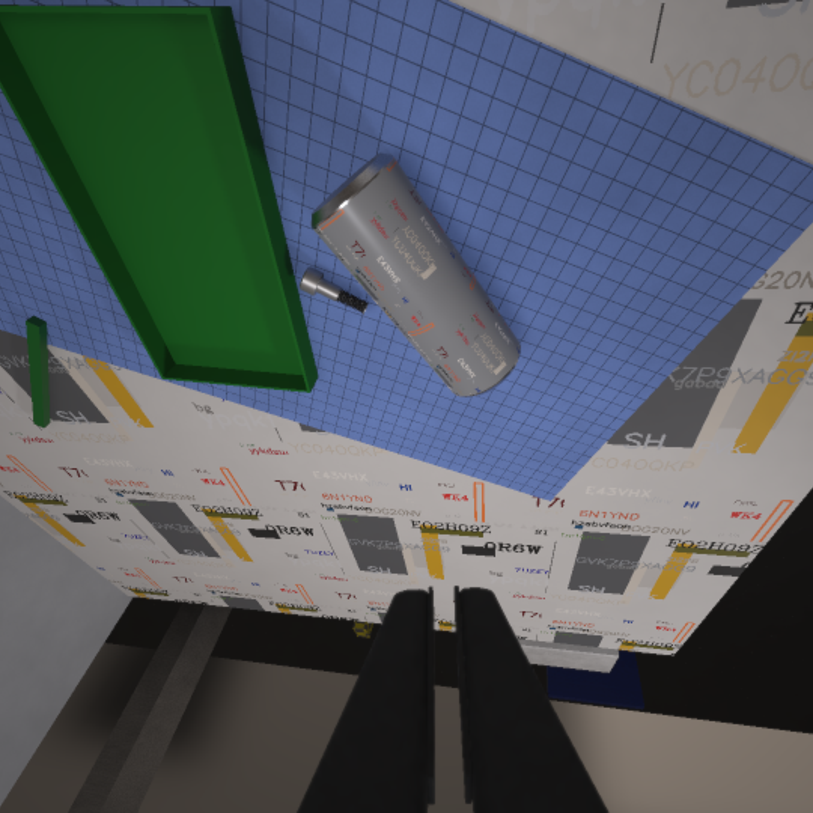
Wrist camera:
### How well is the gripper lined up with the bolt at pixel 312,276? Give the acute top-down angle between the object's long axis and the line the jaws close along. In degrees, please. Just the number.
28

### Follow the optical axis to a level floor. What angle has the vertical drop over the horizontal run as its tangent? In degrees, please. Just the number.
45

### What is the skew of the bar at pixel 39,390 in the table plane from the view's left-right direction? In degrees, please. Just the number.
60

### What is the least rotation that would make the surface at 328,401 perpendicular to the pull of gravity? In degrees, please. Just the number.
0

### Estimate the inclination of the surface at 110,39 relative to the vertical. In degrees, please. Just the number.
90

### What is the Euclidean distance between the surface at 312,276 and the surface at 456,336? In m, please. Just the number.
0.102

